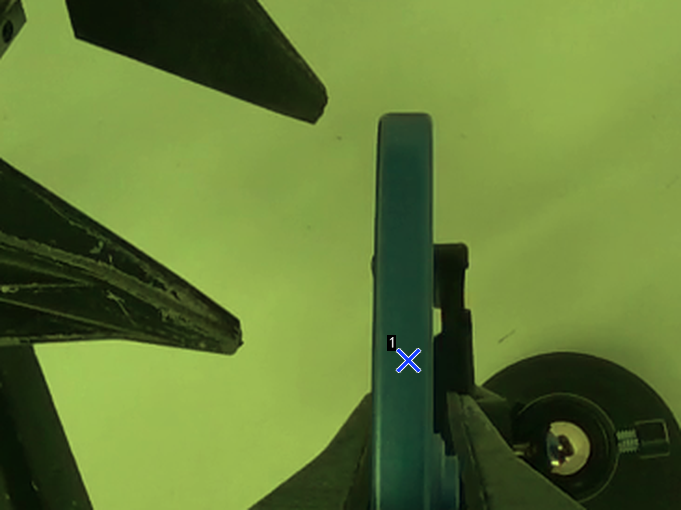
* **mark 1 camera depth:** 10 cm.
